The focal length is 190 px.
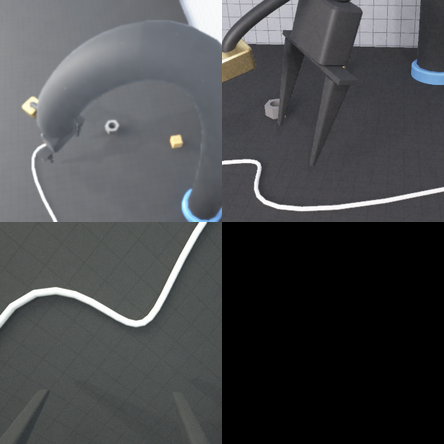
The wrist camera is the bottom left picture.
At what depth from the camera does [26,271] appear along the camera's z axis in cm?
13.2

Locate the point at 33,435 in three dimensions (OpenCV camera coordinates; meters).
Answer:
(-0.063, 0.084, 0.159)

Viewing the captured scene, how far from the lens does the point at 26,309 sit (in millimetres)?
137

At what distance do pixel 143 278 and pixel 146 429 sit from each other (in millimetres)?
130

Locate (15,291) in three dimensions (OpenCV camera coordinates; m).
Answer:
(-0.065, -0.028, 0.134)

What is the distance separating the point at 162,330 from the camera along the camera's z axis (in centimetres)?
14.8

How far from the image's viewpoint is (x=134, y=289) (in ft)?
0.458

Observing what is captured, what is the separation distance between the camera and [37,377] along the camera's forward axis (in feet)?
0.487

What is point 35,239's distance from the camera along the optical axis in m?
0.128

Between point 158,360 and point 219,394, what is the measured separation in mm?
70

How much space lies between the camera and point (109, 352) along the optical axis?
0.487 feet

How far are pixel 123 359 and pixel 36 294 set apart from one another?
7.9 centimetres

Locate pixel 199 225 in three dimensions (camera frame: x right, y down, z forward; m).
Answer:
(0.063, -0.077, 0.129)

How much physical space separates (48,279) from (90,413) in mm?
110

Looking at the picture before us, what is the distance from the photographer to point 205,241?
0.136 meters

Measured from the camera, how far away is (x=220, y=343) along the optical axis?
0.154 metres
